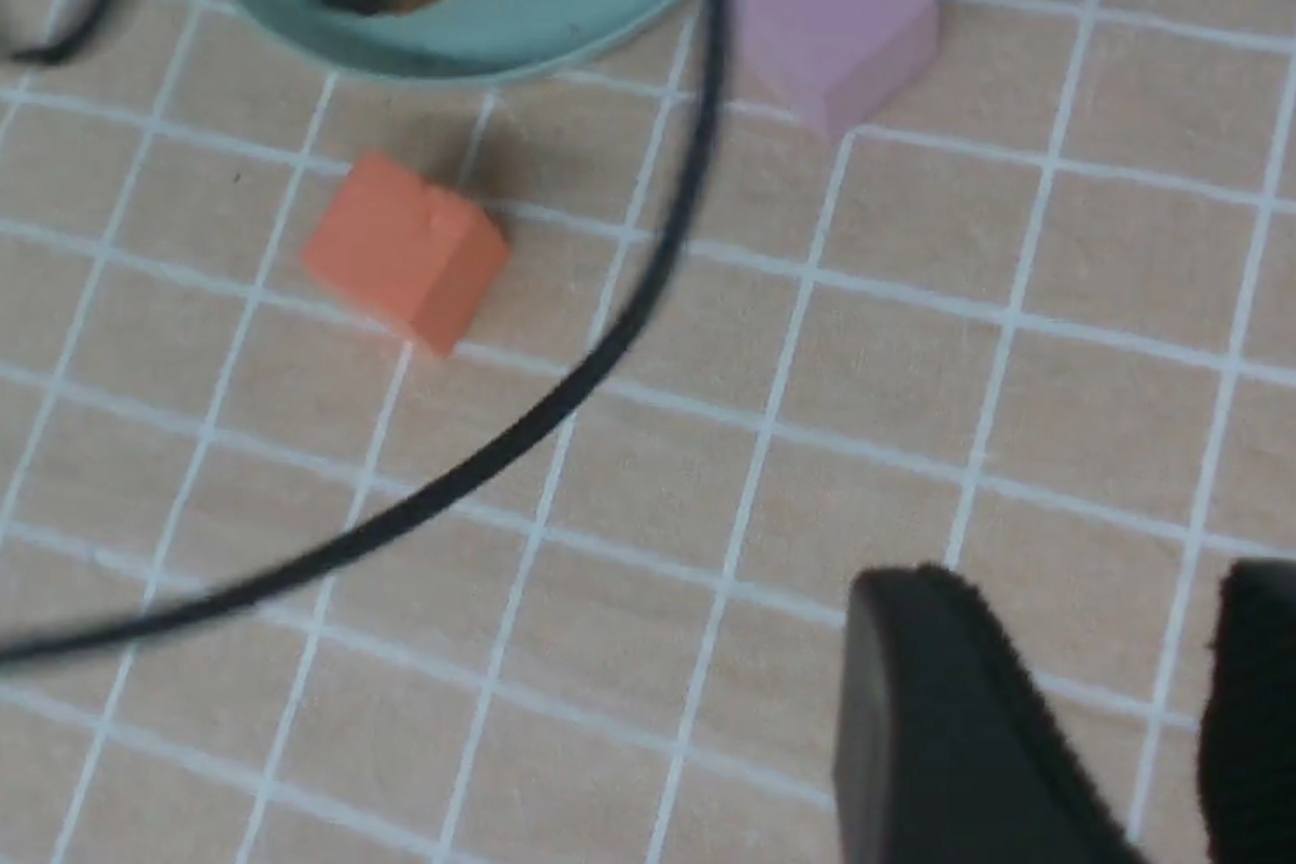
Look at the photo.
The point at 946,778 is 30 cm above the work surface.
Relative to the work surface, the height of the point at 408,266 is 3 cm.
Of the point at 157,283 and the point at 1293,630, the point at 1293,630 is higher.
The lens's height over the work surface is 39 cm.
